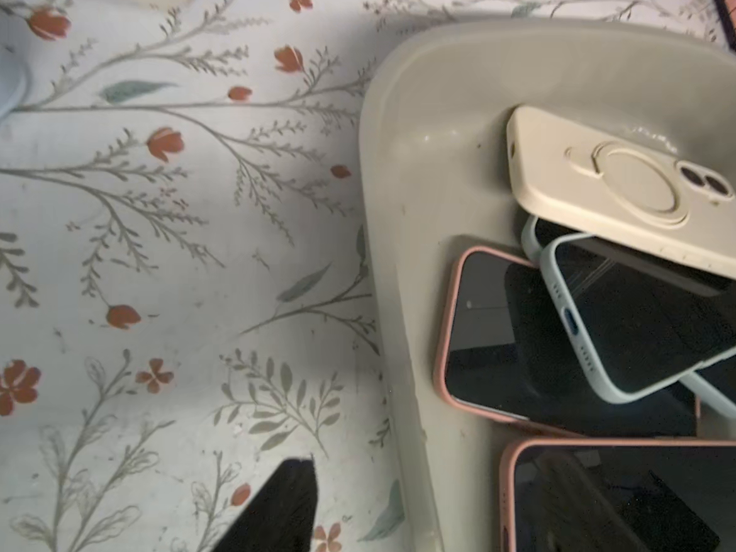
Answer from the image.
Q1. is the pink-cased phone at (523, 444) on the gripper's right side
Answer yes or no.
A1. yes

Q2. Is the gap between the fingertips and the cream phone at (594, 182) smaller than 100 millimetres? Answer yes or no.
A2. no

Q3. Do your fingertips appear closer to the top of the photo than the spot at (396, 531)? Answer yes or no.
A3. yes

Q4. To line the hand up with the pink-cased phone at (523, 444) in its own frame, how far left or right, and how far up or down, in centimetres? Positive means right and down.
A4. [4.3, 6.2]

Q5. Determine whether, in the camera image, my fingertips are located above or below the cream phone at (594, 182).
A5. below

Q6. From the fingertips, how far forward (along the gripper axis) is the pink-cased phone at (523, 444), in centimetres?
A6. 5.8

